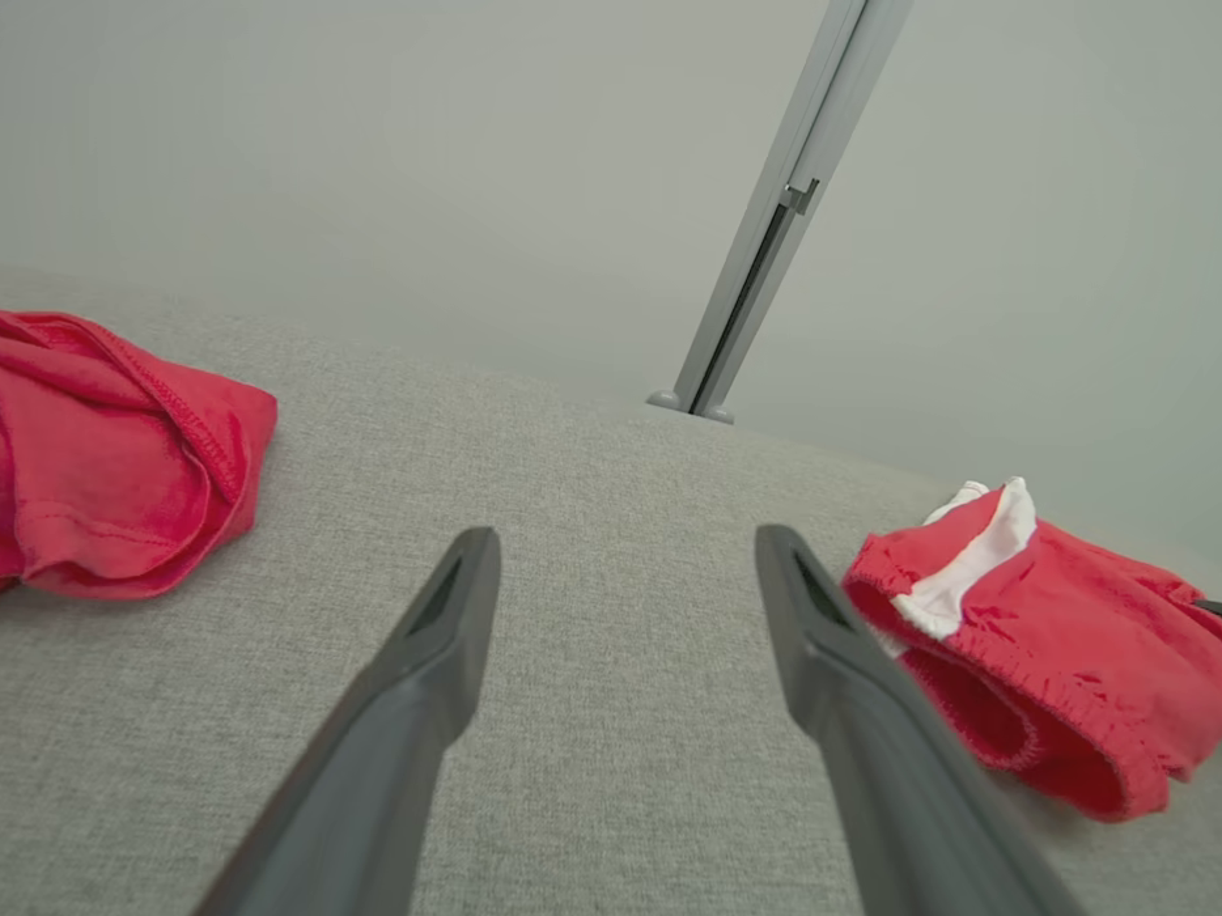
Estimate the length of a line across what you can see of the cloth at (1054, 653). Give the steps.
Actual span ≈ 14.5 cm
Edge pixels: (868, 538), (1210, 751)
Apparent span = √((1210 - 868)² + (751 - 538)²) = 403 px
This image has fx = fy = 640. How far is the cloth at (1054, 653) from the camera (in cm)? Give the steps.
Depth = focal length · actual span / apparent span = 640 · 14.5 / 403 = 23.0 cm
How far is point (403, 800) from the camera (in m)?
0.065
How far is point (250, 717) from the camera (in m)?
0.165
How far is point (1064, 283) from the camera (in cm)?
72.5
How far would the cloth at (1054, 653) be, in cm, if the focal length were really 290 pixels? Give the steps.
Depth = focal length · actual span / apparent span = 290 · 14.5 / 403 = 10.4 cm
